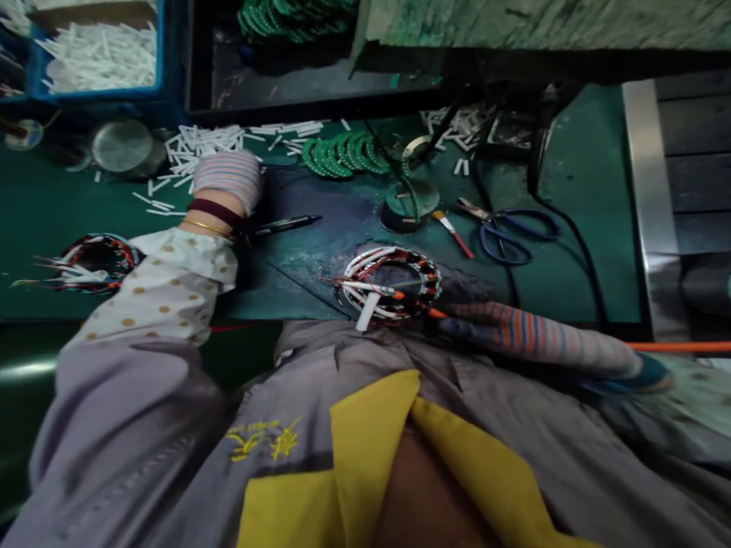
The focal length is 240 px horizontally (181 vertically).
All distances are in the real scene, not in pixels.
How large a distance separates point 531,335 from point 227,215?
34.6 centimetres

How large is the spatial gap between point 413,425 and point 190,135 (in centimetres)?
56.1

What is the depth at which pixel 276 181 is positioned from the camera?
1.171 ft

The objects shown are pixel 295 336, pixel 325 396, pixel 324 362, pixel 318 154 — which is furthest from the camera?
pixel 295 336

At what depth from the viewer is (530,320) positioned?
0.832 feet

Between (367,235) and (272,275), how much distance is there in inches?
6.39

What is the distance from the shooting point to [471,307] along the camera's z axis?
27.4 centimetres

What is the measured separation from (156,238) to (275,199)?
0.611 ft

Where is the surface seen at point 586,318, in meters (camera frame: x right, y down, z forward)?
(0.293, 0.079, 0.372)

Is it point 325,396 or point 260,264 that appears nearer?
point 325,396

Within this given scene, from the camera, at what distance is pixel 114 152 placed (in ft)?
1.051

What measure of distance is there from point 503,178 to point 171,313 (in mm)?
482

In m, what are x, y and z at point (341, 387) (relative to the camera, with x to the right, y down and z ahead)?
(-0.021, 0.125, 0.201)

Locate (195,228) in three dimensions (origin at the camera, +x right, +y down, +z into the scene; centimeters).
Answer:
(-18.5, -6.6, 23.9)

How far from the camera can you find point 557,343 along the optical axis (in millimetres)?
239

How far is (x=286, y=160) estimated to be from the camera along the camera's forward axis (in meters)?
0.358

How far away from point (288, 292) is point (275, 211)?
16.6 centimetres

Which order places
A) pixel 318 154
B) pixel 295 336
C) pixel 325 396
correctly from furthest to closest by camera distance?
pixel 295 336 > pixel 318 154 > pixel 325 396

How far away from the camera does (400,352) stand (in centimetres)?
28.8

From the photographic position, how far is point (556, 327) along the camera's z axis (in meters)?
0.249

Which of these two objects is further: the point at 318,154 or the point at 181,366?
the point at 318,154

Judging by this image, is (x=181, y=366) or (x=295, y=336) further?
(x=295, y=336)

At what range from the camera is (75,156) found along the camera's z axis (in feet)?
1.136
